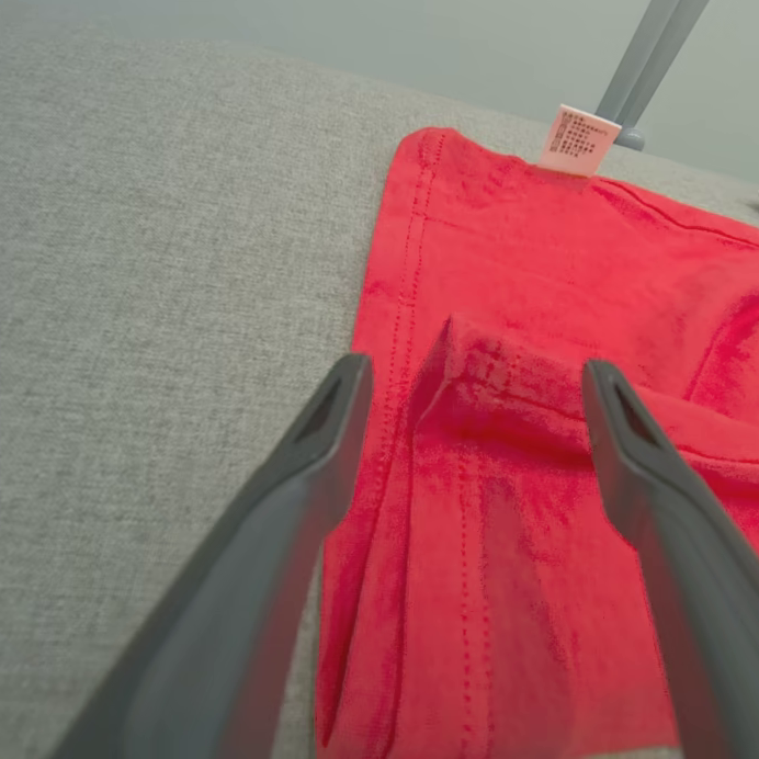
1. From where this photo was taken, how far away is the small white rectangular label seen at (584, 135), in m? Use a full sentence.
In camera coordinates, the small white rectangular label seen at (584, 135) has a depth of 0.203 m.
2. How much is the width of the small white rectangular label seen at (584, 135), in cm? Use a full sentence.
The small white rectangular label seen at (584, 135) measures 2.3 cm across.
